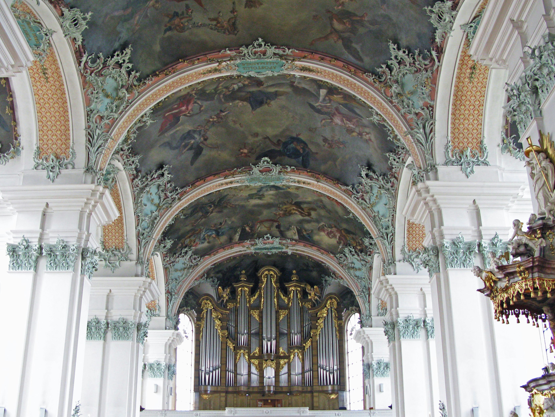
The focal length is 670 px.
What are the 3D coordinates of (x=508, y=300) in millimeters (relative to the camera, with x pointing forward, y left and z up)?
(6969, -2412, -961)

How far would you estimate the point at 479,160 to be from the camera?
1271 centimetres

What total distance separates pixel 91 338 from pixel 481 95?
11097 mm

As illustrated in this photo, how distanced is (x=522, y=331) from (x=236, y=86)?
8906 mm

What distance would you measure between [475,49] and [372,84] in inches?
230

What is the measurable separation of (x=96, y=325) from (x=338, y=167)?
26.3 ft

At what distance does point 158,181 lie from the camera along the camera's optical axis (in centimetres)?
1844

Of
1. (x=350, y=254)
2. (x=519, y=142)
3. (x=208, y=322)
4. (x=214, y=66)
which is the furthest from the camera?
(x=208, y=322)

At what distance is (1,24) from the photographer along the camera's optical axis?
793cm

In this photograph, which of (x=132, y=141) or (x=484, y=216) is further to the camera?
(x=132, y=141)

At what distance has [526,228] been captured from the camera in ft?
36.1

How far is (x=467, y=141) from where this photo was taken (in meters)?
12.9

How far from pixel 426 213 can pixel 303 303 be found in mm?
16219

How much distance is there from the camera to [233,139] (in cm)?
1892

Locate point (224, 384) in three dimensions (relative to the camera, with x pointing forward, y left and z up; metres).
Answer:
(27.10, 2.17, -7.16)

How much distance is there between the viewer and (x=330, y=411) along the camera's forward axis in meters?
23.4

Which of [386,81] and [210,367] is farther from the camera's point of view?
[210,367]

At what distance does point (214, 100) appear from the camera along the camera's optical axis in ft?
55.4

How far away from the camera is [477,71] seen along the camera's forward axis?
40.3 feet

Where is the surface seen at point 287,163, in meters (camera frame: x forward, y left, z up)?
(20.24, -0.29, 1.36)

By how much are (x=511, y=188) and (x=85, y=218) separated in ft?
26.3

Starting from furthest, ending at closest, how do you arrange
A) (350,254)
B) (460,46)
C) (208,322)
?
1. (208,322)
2. (350,254)
3. (460,46)

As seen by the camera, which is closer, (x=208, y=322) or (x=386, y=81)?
(x=386, y=81)
